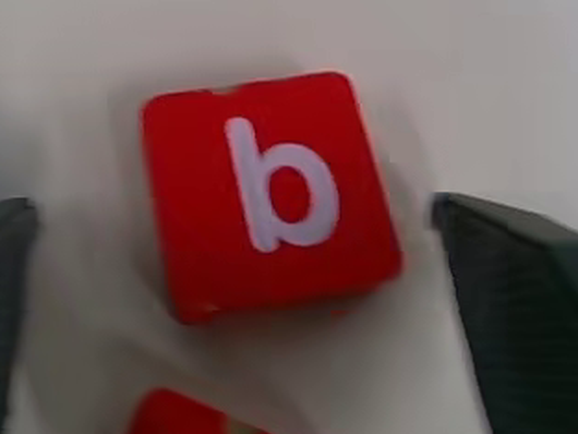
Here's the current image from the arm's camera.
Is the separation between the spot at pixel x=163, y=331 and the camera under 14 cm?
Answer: Yes.
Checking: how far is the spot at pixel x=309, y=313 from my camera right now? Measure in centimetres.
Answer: Around 11.1 cm.
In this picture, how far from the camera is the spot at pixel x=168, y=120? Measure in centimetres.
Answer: Around 10.1 cm.
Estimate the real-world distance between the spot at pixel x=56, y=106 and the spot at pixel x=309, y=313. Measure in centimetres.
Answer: Around 5.0 cm.
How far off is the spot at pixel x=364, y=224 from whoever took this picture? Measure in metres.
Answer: Around 0.103 m.
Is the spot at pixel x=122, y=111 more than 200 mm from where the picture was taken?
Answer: No.
